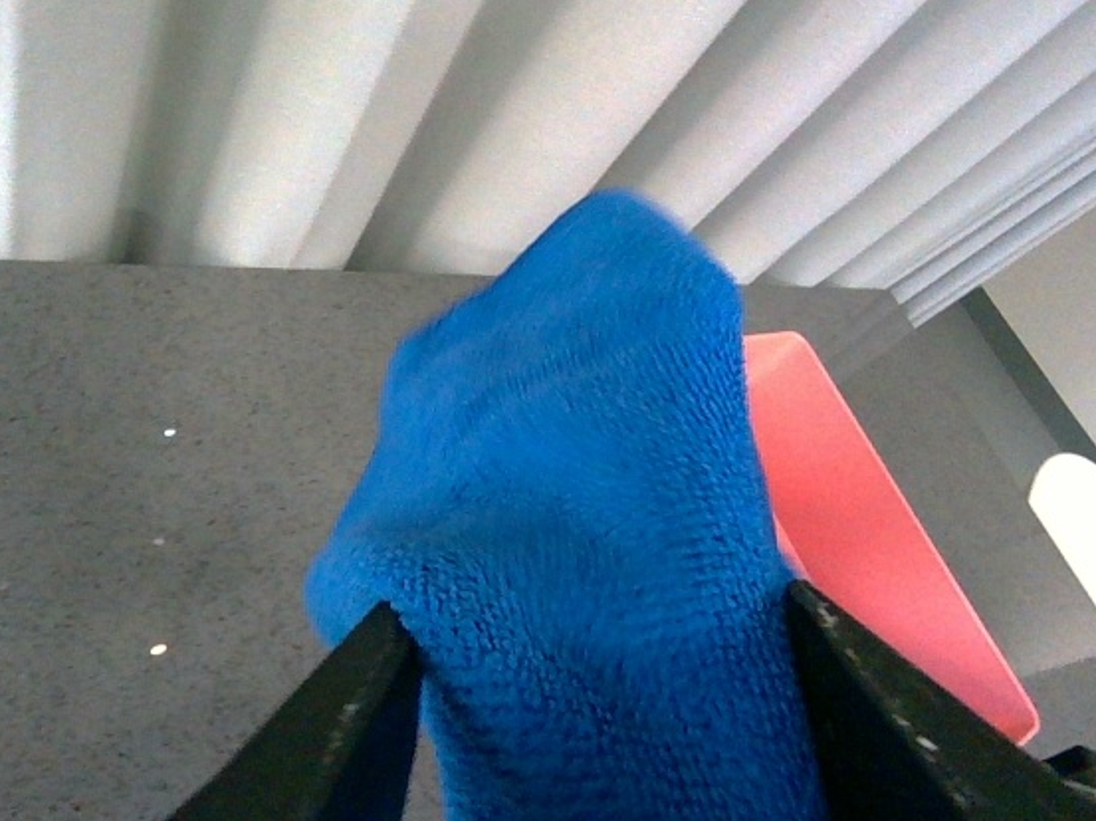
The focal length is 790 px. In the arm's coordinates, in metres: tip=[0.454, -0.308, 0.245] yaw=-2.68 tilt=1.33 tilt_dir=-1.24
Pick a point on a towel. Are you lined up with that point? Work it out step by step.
Towel: pixel (577, 554)
Where the gripper would land if lowered vertically: (585, 610)
Gap right in the image ≈ -0.004 m
Gap up in the image ≈ 0.004 m
Image right, in the arm's axes = (cos(yaw), sin(yaw)) = (cos(-2.68), sin(-2.68)) = (-0.895, -0.445)
Image up, in the arm's axes = (-sin(yaw), cos(yaw)) = (0.445, -0.895)
Move = gap right · image right + gap up · image up = -0.004 · (-0.895, -0.445) + 0.004 · (0.445, -0.895) = (0.005, -0.002) m
New position = tip + move = (0.454, -0.308) + (0.005, -0.002) = (0.459, -0.310) m
Length of the move = √(0.005² + (-0.002)²) = 0.005 m
Lined up (within 0.02 m)? 0.005 < 0.02, so yes
